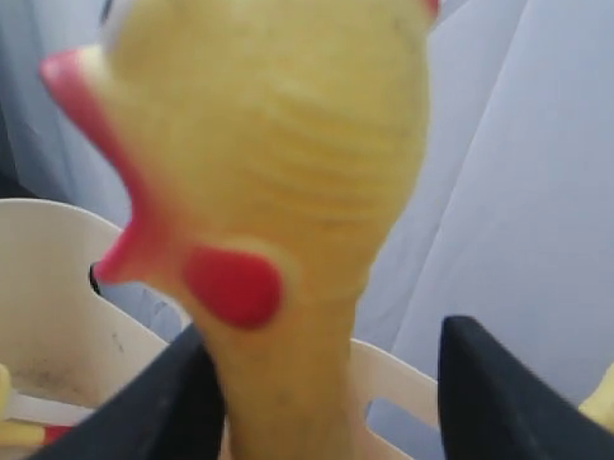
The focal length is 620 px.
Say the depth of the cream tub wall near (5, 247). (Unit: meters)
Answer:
0.398 meters
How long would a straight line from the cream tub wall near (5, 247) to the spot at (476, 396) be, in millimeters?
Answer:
370 millimeters
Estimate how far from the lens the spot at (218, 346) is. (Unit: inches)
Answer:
3.8 inches
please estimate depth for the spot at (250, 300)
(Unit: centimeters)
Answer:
8.9 centimeters
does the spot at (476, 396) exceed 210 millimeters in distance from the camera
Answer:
no
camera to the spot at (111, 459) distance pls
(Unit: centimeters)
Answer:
7.5 centimeters
